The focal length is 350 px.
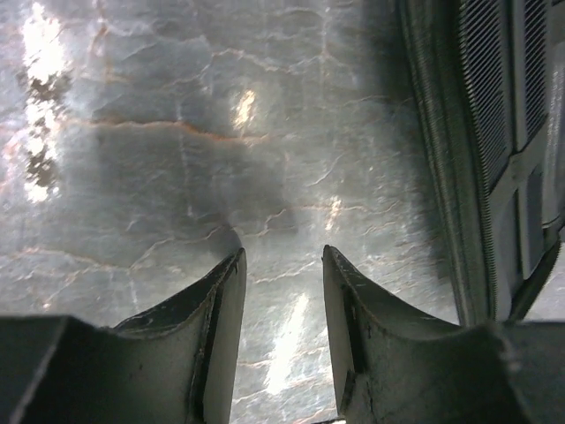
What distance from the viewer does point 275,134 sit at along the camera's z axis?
0.439 ft

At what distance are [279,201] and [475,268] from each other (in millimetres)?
98

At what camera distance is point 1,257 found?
0.12 metres

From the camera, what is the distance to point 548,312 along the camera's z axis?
30.5 centimetres

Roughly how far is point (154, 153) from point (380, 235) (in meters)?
0.12

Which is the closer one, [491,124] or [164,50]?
[164,50]

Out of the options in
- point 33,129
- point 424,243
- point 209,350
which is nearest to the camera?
point 209,350

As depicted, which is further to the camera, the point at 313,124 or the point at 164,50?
the point at 313,124

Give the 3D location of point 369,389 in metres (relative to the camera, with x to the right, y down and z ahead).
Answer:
(0.016, 0.035, 0.069)

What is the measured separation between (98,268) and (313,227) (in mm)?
90

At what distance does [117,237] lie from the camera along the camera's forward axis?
0.13m

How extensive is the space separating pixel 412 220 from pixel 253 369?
0.387ft

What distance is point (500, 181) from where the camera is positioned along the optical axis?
151mm

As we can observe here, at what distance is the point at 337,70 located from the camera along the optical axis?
0.13 meters

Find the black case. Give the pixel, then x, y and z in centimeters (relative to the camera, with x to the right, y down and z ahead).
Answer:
[437, 132], at (5.3, -2.8, 12.1)

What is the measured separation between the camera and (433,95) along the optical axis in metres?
0.11

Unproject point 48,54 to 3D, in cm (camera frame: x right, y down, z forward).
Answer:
(-6.8, -4.5, 9.7)

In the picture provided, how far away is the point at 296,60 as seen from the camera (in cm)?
12.4
